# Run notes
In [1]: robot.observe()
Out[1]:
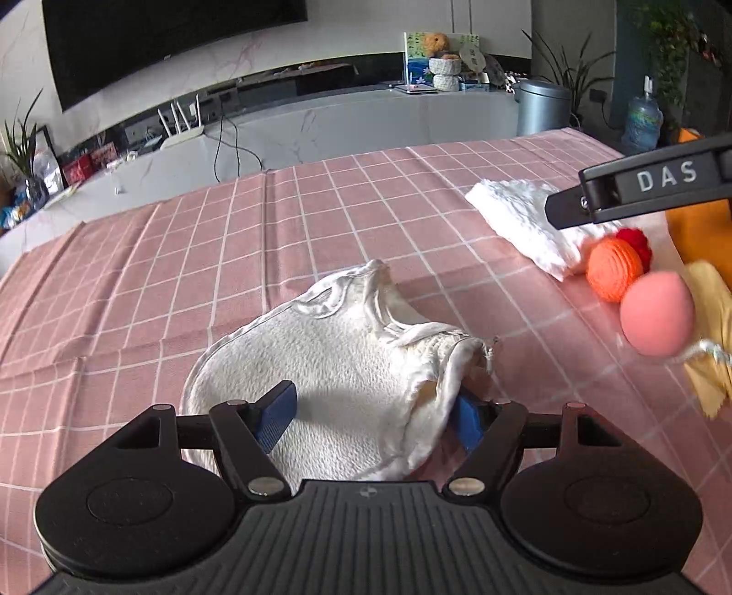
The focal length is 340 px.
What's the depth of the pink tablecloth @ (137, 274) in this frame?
27.2 cm
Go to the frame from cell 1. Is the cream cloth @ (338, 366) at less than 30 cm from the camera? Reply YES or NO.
YES
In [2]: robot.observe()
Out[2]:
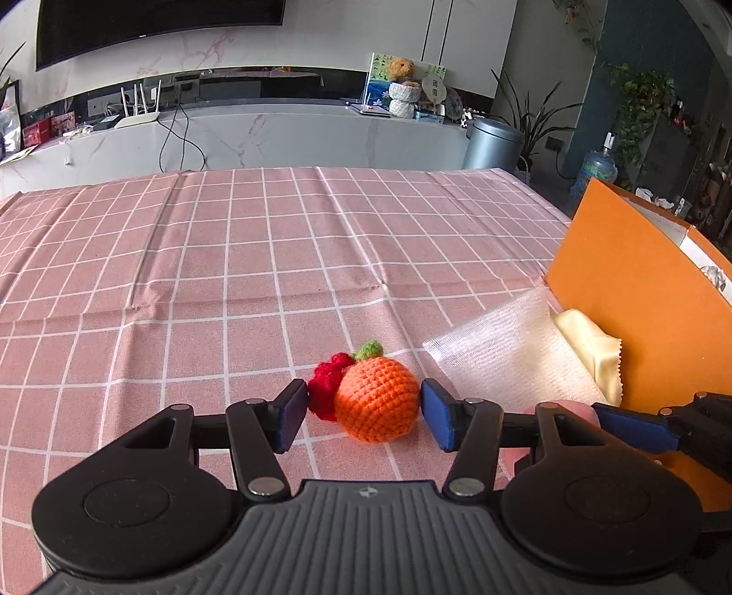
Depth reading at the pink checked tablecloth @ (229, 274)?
24.5 cm
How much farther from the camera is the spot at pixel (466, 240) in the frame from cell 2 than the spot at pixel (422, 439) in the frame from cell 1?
21.4 cm
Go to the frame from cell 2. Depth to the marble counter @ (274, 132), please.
122.2 cm
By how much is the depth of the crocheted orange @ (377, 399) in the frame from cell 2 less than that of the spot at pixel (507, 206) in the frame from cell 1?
8.9 cm
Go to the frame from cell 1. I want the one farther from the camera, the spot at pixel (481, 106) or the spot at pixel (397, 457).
the spot at pixel (481, 106)
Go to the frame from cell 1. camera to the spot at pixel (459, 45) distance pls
125.1 cm
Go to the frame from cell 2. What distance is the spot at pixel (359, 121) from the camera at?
129.4 cm
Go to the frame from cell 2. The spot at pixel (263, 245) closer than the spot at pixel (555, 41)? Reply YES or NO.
YES
